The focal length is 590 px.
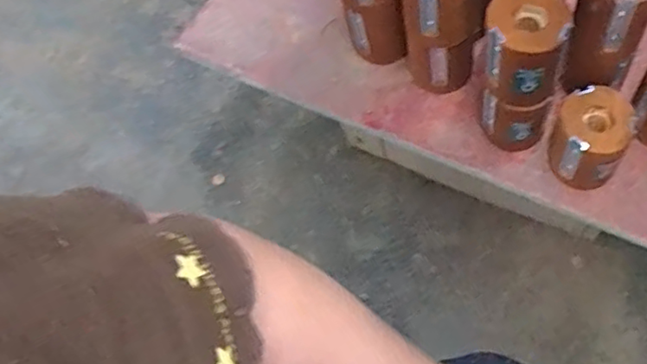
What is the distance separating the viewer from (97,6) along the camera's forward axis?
1.52 meters

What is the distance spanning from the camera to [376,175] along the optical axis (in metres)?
1.17

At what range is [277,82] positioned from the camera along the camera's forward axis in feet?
2.50

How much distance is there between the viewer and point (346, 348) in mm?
325

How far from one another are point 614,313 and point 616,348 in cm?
5.6

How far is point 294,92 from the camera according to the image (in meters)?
0.75

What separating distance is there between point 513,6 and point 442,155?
0.22 meters

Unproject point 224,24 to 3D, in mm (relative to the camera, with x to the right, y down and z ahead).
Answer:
(-126, -211, 815)

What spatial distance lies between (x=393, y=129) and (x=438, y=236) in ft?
1.42

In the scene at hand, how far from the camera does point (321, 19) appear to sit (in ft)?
2.58

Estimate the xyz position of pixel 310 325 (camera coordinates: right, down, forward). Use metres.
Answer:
(-0.003, 0.073, 0.325)

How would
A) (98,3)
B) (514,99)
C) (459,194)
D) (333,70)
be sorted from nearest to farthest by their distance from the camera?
(514,99) → (333,70) → (459,194) → (98,3)

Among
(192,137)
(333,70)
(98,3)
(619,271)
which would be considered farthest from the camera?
(98,3)

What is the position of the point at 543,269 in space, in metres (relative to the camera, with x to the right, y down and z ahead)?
(0.392, 0.159, 1.014)

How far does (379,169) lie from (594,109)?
25.12 inches

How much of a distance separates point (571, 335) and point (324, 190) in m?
0.53

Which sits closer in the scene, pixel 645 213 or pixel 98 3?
pixel 645 213

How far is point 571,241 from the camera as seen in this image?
100.8 cm

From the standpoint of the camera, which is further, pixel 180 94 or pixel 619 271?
pixel 180 94

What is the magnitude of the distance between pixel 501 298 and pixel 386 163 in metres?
0.34

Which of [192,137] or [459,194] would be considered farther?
[192,137]

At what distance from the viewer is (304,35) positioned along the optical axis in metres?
0.79

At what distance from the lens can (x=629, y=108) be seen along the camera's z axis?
0.54 m
